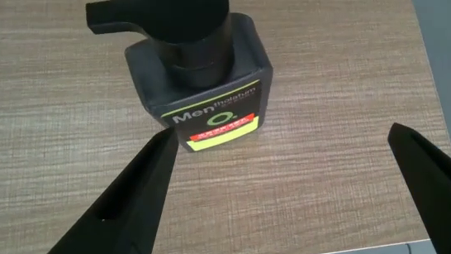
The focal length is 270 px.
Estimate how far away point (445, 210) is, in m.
0.081
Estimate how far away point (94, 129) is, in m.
0.208
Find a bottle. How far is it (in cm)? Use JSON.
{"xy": [200, 66], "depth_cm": 10.2}
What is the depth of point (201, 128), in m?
0.160
